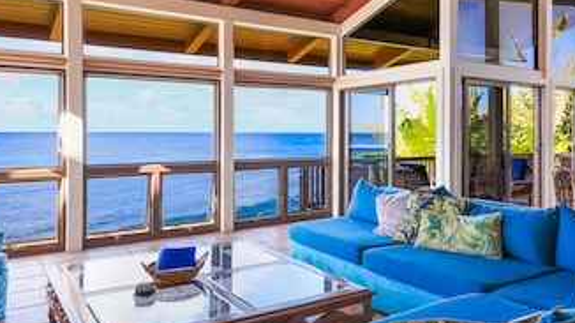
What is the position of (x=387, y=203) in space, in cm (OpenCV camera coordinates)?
(82, 35, 402)

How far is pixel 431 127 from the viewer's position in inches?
247

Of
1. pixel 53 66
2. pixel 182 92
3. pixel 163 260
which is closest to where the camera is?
pixel 163 260

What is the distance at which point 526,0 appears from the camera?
6.69 meters

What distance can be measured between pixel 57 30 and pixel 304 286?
14.0 ft

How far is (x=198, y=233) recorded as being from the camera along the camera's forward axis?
6.27 meters

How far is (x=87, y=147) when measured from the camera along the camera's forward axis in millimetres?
5593

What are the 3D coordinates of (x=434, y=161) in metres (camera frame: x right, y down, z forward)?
(1.90, 0.00, 6.28)

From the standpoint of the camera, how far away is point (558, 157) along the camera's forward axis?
7207 millimetres

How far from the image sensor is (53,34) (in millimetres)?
5376

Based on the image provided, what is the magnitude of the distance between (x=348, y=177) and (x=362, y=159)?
13.6 inches

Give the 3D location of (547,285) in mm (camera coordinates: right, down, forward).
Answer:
(1414, 670, 2654)

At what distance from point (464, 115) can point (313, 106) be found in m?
2.27

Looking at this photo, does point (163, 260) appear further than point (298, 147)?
No

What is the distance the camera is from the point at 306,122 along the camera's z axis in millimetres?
7394

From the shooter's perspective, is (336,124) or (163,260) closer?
(163,260)

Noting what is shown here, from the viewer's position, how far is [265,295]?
2.68 meters

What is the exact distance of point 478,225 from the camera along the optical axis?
329cm

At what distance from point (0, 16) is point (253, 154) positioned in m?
3.33

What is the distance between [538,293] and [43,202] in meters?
5.10

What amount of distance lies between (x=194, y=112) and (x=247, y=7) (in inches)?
61.8

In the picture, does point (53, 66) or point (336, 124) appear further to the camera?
point (336, 124)

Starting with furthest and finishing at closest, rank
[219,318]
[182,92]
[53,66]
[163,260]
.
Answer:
[182,92]
[53,66]
[163,260]
[219,318]
